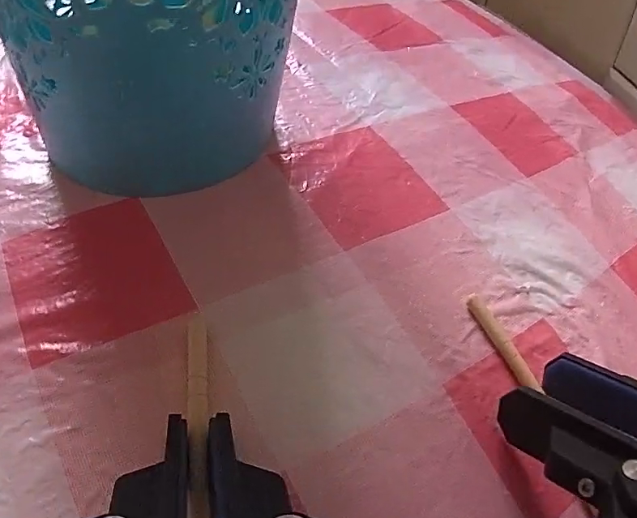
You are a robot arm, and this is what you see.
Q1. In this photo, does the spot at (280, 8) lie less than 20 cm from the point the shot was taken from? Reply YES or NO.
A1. YES

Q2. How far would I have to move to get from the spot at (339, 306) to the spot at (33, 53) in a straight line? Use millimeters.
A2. 126 mm

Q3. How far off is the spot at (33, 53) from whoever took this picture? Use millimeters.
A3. 127 mm

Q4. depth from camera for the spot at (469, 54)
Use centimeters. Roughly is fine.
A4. 30 cm

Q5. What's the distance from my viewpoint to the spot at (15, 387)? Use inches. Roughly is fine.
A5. 5 in

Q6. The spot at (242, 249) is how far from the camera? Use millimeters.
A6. 169 mm

